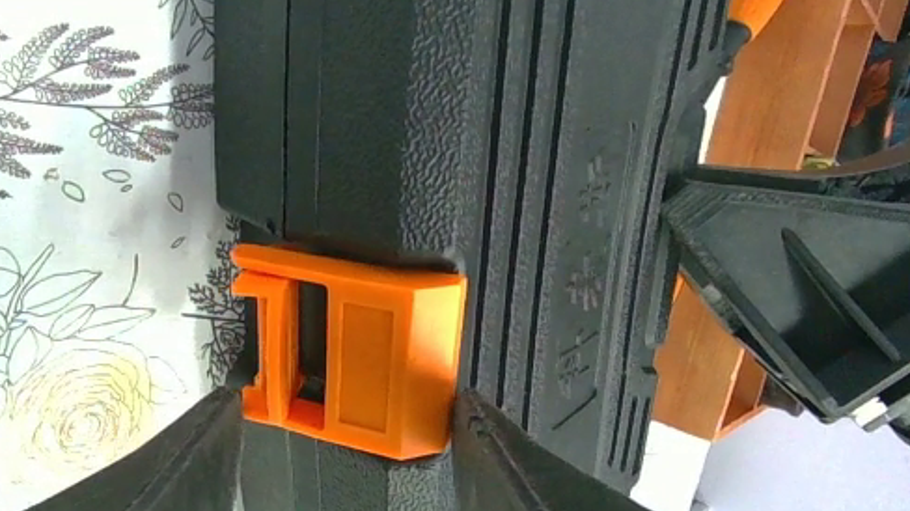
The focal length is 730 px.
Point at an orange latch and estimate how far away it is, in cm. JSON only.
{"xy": [396, 321], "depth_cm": 13.1}
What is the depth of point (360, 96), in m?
0.13
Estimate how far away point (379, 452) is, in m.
0.14
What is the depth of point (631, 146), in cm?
17.8
